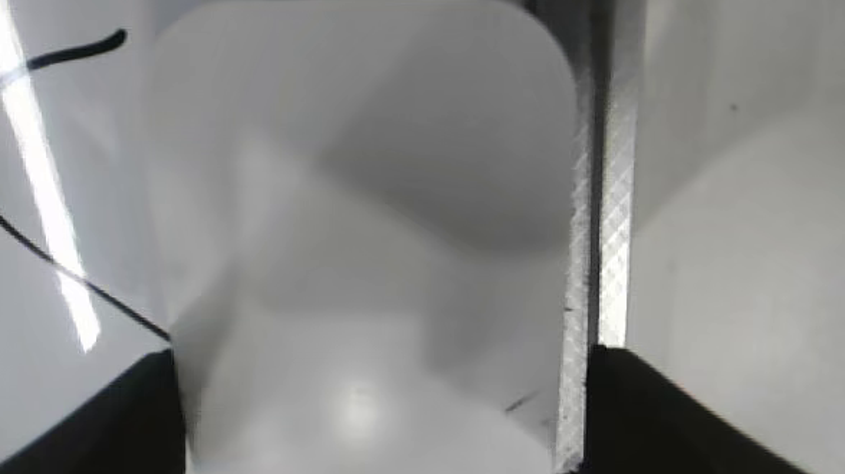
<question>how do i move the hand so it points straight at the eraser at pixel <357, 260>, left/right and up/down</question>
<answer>0.1 inches to the left / 1.2 inches up</answer>
